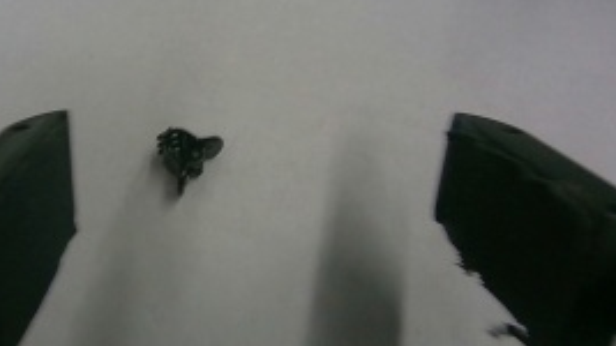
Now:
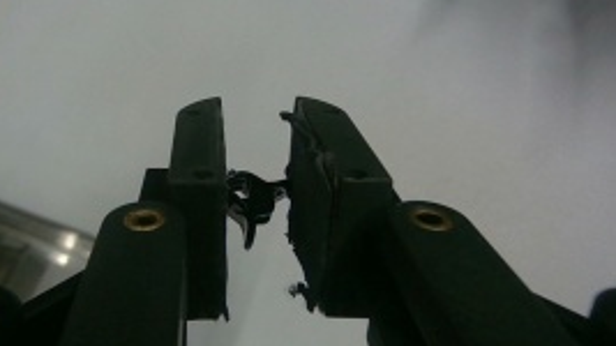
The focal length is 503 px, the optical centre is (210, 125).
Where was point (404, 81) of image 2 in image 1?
out of view
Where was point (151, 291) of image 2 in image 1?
on the gripper
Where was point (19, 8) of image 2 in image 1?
out of view
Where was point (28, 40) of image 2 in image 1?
out of view
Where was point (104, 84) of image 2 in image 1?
out of view
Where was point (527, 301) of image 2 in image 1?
on the gripper
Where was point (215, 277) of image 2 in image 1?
on the gripper
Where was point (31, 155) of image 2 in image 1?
out of view
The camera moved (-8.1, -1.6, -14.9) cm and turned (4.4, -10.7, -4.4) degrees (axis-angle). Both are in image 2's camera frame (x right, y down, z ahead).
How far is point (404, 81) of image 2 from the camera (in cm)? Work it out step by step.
Match in image 1: out of view, so can't triangulate
Estimated depth ~ 31.5 cm
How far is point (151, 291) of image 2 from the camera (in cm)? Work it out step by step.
Match in image 1: it moves with the camera, so can't triangulate
Estimated depth ~ 5.9 cm
